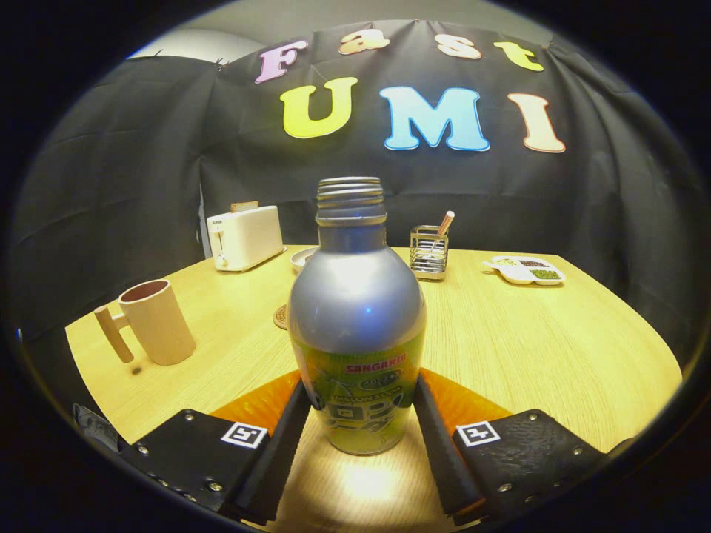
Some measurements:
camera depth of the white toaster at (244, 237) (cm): 57.9
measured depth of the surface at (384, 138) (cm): 67.8
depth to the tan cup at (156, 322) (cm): 20.4
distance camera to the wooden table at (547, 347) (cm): 19.9
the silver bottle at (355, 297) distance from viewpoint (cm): 8.3
